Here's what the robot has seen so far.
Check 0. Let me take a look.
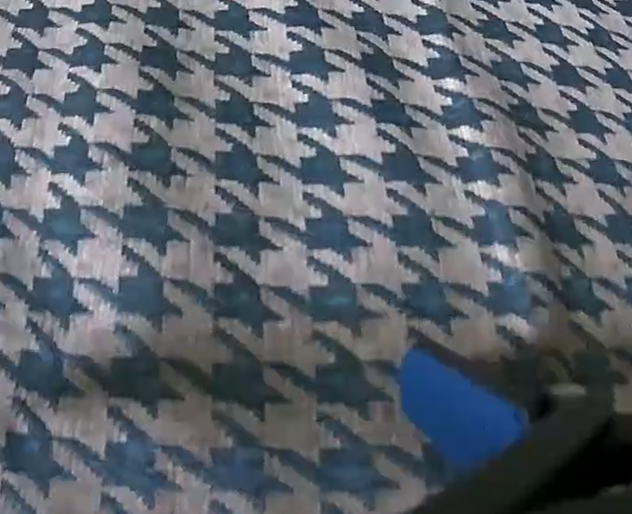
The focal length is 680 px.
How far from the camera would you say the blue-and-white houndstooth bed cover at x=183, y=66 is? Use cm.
That's 21.4 cm.

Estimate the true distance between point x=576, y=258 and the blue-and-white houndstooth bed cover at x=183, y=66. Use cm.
13.9 cm

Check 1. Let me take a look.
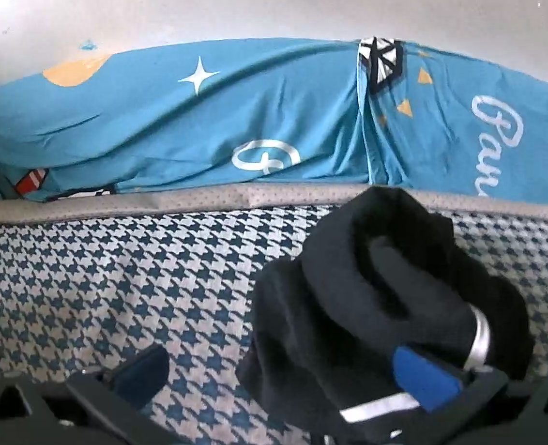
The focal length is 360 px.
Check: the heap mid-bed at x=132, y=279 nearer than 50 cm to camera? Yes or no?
yes

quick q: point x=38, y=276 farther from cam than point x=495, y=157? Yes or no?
no

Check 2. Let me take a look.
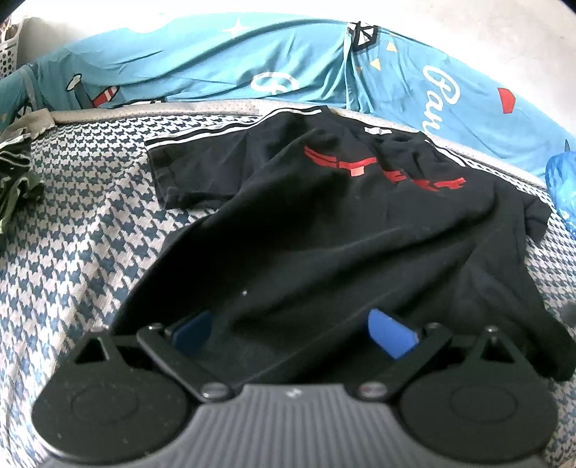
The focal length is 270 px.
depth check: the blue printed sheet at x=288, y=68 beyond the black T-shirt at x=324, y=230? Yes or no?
yes

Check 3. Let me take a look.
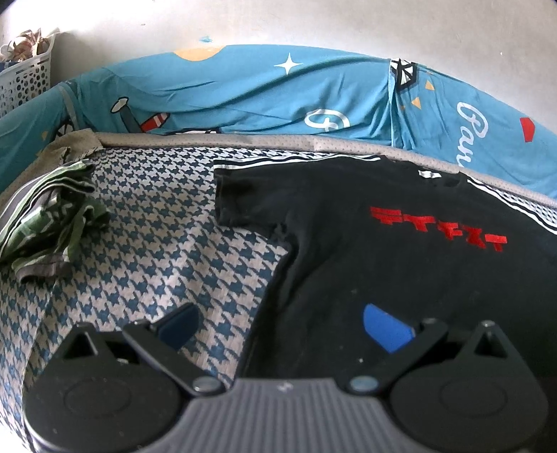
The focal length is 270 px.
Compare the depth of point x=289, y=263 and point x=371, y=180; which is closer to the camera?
Closer: point x=289, y=263

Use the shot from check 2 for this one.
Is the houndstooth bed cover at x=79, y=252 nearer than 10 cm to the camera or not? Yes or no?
no

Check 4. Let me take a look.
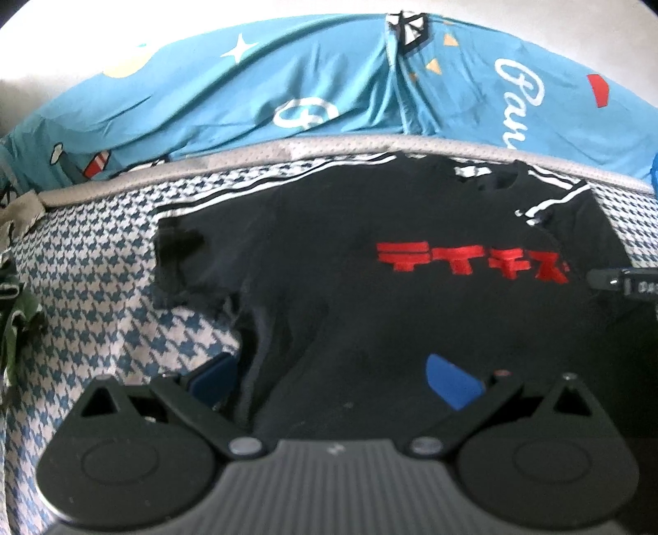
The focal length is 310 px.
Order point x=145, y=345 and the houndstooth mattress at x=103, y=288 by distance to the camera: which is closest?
It's point x=145, y=345.

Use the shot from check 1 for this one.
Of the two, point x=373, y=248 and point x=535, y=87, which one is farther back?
point x=535, y=87

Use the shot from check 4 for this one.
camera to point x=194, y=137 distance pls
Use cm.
34.0 cm or so.

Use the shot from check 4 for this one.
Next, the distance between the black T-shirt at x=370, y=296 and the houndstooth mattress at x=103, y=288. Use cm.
Best guess: 25.5 cm.

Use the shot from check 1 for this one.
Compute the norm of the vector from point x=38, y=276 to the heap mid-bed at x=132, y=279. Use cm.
Straight line: 12.2 cm.

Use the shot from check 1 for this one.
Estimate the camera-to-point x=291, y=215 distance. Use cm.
Depth: 39.3 cm.

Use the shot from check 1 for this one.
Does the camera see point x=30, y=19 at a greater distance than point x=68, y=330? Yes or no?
yes

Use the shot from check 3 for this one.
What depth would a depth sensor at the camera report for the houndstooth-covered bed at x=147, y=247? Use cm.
Somewhere near 27.7 cm.

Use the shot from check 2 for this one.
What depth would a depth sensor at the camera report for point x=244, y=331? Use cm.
Approximately 16.5 cm.

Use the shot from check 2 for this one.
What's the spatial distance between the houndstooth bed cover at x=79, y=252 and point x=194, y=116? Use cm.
Around 28.2 cm, point to point.

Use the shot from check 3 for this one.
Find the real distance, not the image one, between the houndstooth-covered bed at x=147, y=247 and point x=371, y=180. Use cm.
About 29.7 cm.

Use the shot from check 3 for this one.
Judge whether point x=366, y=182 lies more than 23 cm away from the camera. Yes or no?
yes

